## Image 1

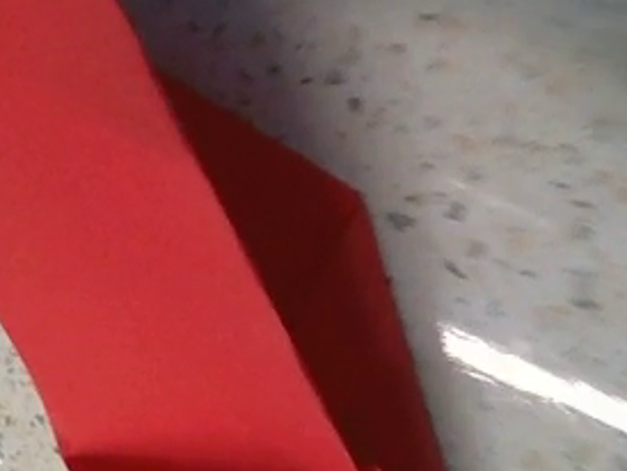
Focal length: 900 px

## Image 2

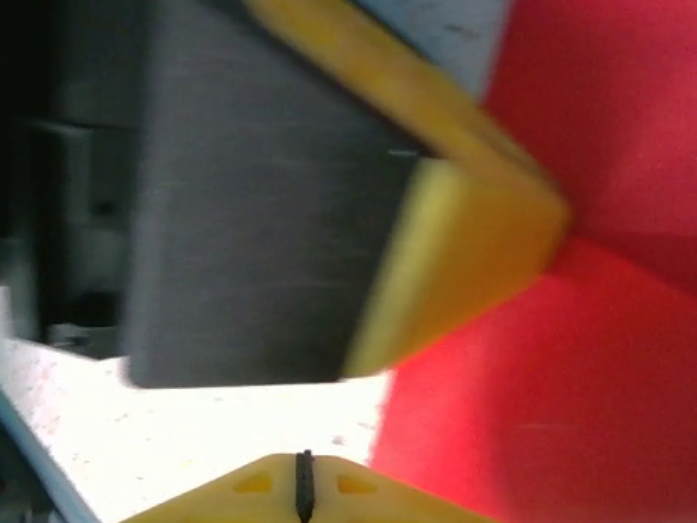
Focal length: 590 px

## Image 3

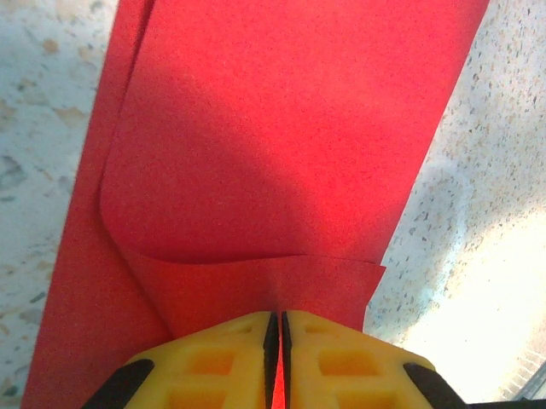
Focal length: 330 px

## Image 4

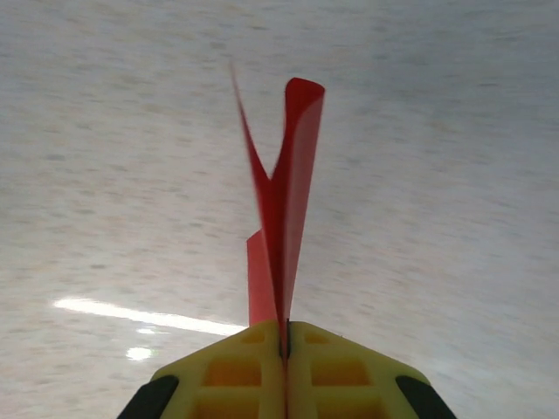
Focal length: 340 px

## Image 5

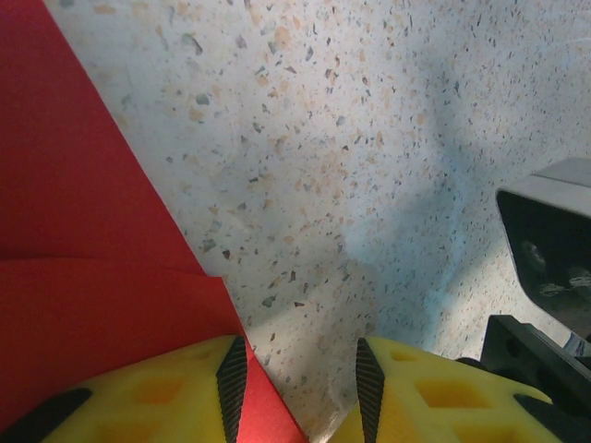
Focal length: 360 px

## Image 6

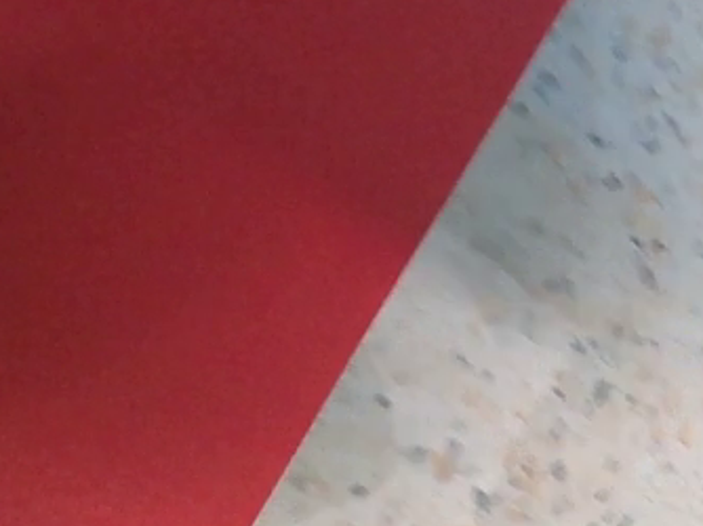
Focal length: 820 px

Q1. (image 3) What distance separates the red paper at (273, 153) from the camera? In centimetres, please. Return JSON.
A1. {"result_cm": 7.7}

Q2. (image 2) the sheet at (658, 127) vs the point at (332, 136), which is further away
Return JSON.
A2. {"result": "sheet at (658, 127)"}

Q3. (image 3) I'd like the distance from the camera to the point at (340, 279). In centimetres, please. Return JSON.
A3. {"result_cm": 10.5}

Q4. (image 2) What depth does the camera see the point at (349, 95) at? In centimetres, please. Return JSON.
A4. {"result_cm": 6.4}

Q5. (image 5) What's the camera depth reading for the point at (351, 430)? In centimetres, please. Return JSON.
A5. {"result_cm": 11.3}

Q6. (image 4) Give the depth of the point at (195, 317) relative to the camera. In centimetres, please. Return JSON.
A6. {"result_cm": 23.2}

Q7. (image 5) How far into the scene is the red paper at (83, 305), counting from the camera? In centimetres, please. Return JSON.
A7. {"result_cm": 6.5}

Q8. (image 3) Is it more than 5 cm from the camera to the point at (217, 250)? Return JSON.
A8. {"result": true}

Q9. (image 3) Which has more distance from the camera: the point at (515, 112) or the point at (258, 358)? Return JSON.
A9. {"result": "point at (515, 112)"}

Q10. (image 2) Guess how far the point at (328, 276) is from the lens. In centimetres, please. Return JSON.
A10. {"result_cm": 7.5}

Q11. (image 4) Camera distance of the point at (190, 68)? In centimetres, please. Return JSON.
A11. {"result_cm": 21.2}

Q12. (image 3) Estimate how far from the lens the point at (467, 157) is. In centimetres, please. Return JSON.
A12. {"result_cm": 14.1}

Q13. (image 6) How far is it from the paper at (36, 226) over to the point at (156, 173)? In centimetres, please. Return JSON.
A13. {"result_cm": 1.4}

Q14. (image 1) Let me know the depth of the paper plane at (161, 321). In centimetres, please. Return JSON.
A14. {"result_cm": 15.7}

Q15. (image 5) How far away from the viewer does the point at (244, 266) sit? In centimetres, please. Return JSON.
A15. {"result_cm": 9.1}

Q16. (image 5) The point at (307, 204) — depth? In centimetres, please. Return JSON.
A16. {"result_cm": 10.1}

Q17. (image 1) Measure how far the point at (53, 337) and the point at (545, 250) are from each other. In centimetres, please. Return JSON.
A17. {"result_cm": 10.0}

